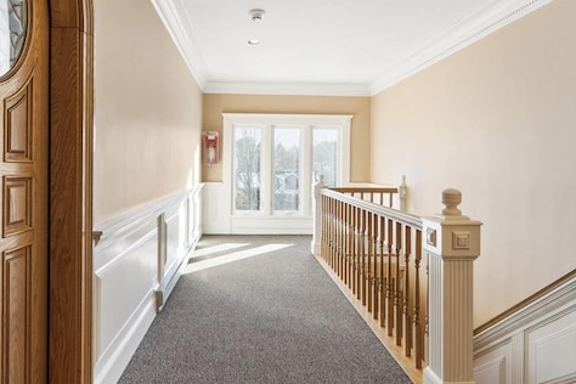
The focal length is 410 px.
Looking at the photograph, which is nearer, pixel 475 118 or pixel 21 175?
pixel 21 175

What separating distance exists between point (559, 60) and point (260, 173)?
4649 mm

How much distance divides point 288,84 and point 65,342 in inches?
232

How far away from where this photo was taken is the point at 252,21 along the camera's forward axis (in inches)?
155

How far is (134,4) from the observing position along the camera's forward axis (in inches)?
95.3

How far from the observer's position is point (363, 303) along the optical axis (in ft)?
11.2

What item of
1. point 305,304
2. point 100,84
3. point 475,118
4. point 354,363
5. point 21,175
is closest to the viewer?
point 21,175

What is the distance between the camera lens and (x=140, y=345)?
2.58m

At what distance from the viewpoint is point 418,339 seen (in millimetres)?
2399

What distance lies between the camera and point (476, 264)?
4.15 metres

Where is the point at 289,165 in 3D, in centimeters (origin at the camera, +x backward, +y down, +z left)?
(-710, -45, -2)

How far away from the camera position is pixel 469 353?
200 centimetres

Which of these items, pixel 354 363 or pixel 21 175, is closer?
pixel 21 175

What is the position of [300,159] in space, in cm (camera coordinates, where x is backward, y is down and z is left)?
(-710, -56, -20)

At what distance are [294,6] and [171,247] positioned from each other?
2.45 meters

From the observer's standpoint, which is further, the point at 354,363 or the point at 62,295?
the point at 354,363

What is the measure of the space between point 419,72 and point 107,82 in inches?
175

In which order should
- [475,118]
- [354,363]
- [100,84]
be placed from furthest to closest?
[475,118], [354,363], [100,84]

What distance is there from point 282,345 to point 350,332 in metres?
0.52

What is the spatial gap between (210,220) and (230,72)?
96.1 inches

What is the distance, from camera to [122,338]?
229 cm

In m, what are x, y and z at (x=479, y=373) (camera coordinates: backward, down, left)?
(-3.42, 1.40, -1.47)

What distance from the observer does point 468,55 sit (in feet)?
14.1
